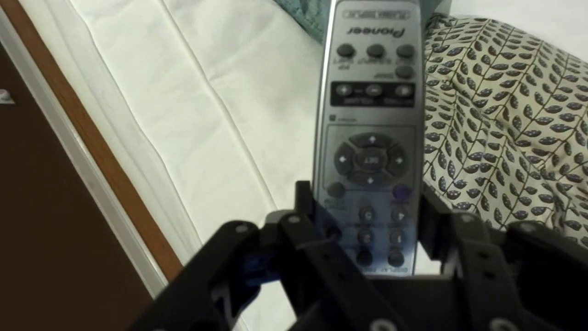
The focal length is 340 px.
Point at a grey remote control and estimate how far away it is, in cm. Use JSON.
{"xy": [370, 121], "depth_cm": 14.0}
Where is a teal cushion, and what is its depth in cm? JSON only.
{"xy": [311, 23], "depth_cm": 47.0}
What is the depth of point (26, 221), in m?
1.327
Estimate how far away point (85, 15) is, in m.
0.458
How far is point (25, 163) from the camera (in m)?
1.426
